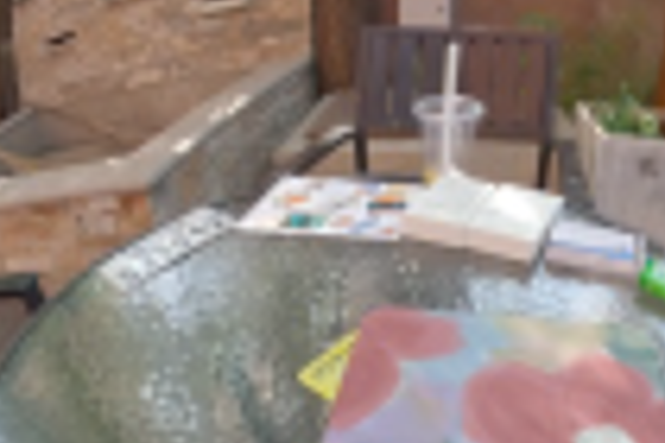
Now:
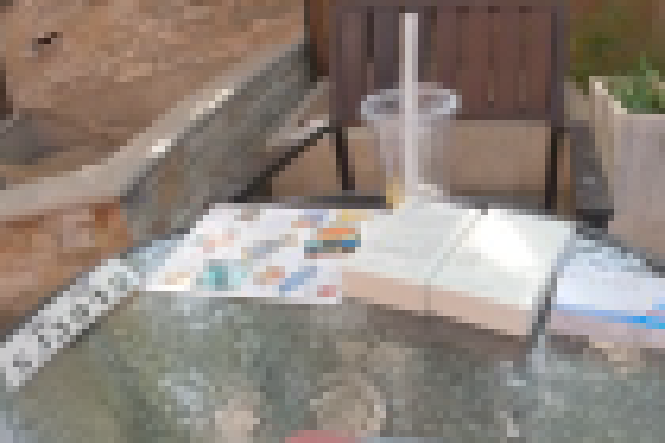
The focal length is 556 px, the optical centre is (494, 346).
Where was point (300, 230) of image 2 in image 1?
[360, 195]
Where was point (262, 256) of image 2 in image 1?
[333, 210]
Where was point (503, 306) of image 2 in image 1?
[516, 241]
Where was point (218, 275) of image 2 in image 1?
[300, 219]
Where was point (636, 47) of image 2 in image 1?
[619, 77]
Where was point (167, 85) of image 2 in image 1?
[177, 92]
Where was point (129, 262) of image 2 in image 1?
[219, 211]
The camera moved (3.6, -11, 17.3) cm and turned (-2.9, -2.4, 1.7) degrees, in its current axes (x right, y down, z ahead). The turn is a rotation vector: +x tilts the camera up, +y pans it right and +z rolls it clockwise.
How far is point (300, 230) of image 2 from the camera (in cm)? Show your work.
Match in image 1: (360, 195)
Lens distortion: too large to triangulate
Depth by eye ≈ 49.7 cm
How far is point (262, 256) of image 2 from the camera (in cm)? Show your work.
Match in image 1: (333, 210)
Lens distortion: too large to triangulate
Depth by eye ≈ 46.6 cm
